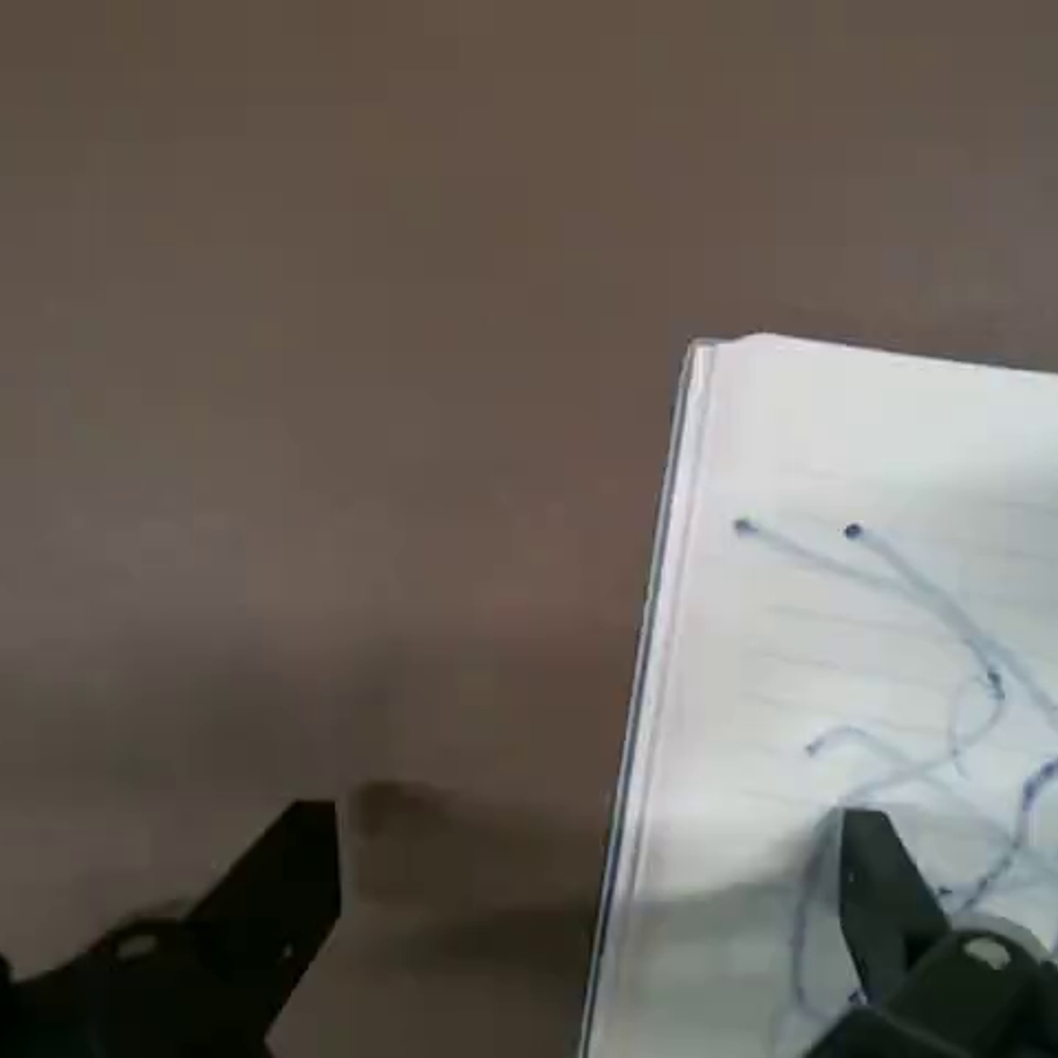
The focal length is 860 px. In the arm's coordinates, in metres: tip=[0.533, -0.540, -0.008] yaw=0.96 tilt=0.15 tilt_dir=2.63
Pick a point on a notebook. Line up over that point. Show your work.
Notebook: pixel (1019, 611)
Where the gripper would land: (593, 818)
Offset right in the image ~ 0.072 m
Offset up in the image ~ 0.038 m
Image right, in the arm's axes = (cos(yaw), sin(yaw)) = (cos(0.96), sin(0.96)) = (0.574, 0.819)
Image up, in the arm's axes = (-sin(yaw), cos(yaw)) = (-0.819, 0.574)
Move = offset right * image right + offset up * image up = 0.072 * (0.574, 0.819) + 0.038 * (-0.819, 0.574) = (0.010, 0.081) m
New position = tip + move = (0.533, -0.540) + (0.010, 0.081) = (0.543, -0.459) m
Distance to move = sqrt(0.010**2 + 0.081**2) = 0.082 m
Lined up already (within 0.02 m)? 0.082 >= 0.02, so no
